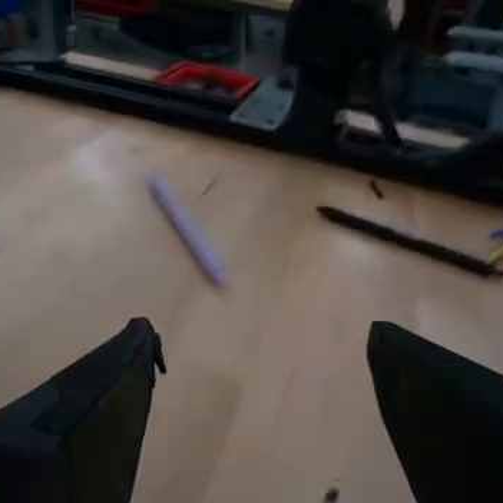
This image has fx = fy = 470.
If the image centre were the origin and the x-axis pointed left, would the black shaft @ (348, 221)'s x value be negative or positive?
Negative.
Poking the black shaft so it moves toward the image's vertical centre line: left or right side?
Right.
